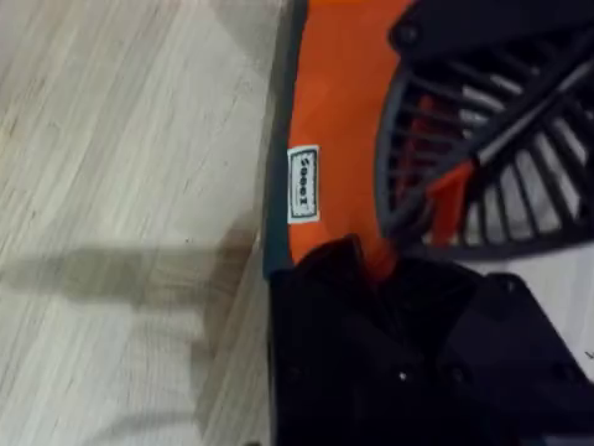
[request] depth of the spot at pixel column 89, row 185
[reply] 9.5 in
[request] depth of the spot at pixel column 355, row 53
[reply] 7.6 in
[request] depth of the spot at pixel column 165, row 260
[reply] 9.6 in
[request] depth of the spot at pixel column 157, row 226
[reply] 9.7 in
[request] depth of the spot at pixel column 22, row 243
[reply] 9.0 in
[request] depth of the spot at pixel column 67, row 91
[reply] 9.7 in
